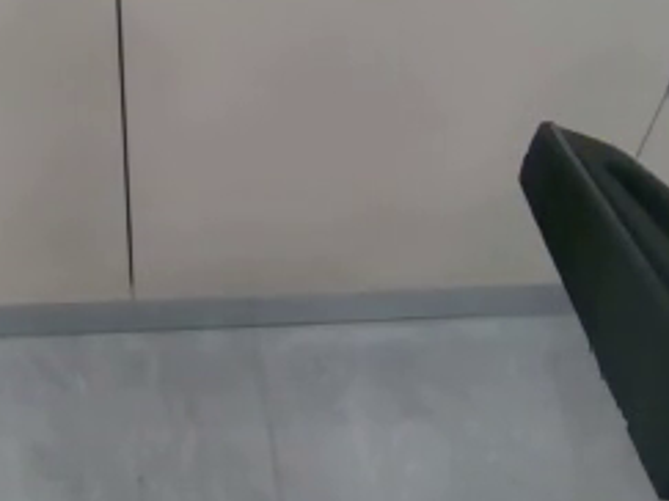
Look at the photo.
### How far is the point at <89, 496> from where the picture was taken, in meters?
The point at <89, 496> sits about 0.804 m away.

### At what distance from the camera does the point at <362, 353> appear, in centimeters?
The depth is 96.5 cm.

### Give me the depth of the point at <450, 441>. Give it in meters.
It's roughly 0.910 m from the lens.

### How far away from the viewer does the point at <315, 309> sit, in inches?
It's roughly 38.1 in from the lens.

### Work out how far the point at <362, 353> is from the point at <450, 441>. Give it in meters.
The distance is about 0.123 m.

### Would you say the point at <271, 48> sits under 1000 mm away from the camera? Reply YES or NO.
YES

